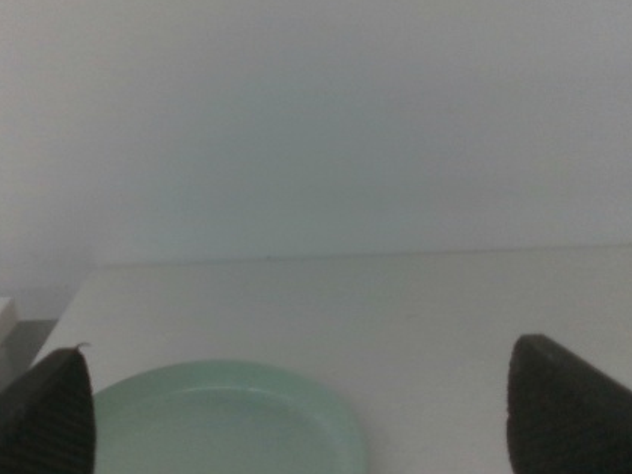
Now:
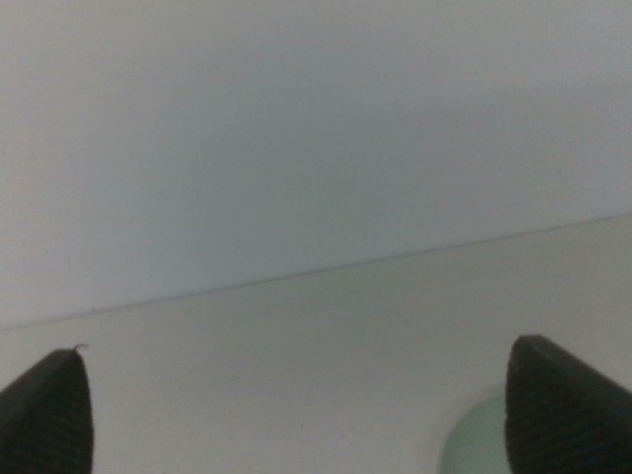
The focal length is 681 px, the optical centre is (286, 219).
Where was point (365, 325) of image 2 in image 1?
[550, 290]
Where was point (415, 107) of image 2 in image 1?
[623, 60]
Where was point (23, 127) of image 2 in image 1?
[231, 33]
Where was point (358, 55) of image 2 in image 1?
out of view
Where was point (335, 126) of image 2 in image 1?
[533, 70]
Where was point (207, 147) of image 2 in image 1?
[397, 77]
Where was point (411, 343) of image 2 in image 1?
[606, 307]
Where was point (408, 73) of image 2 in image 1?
[617, 17]
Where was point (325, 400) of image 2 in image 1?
[502, 339]
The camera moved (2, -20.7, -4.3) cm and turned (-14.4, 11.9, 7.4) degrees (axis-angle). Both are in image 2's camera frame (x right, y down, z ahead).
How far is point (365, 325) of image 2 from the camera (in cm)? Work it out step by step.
Same point in image 1: (550, 290)
Lens distortion: small
Corrected for the turn = (550, 290) rotated by (14.4, -11.9, -7.4) degrees = (395, 94)
Shift in y = 94 - 325 = -231 px
Pixels from centre = 94 - 219 = -125 px
Depth = (focal length * move down - pixels from centre * move ahead) / shift = (681 * (-20.7) - (-125) * (-4.3)) / (-231) = (-14096.7 - 537.5) / (-231) = -14634.2 / (-231) = 63.4 cm
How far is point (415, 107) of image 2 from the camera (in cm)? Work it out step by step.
Same point in image 1: (623, 60)
Lens distortion: small
Corrected for the turn = (623, 60) rotated by (14.4, -11.9, -7.4) degrees = (451, -151)
Shift in y = -151 - 107 = -258 px
Pixels from centre = -151 - 219 = -370 px
Depth = (focal length * move down - pixels from centre * move ahead) / shift = (681 * (-20.7) - (-370) * (-4.3)) / (-258) = (-14096.7 - 1591) / (-258) = -15687.7 / (-258) = 60.8 cm
